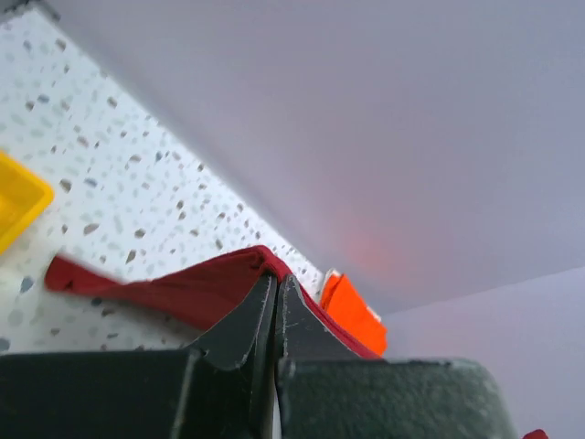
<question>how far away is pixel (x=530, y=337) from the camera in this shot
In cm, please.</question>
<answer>88 cm</answer>
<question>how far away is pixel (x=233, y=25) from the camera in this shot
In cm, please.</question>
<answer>60 cm</answer>
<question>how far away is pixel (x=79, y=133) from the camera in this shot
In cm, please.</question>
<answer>58 cm</answer>
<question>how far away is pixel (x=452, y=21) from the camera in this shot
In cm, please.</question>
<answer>55 cm</answer>
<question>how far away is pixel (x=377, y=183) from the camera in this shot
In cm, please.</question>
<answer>79 cm</answer>
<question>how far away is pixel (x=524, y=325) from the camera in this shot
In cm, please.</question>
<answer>90 cm</answer>
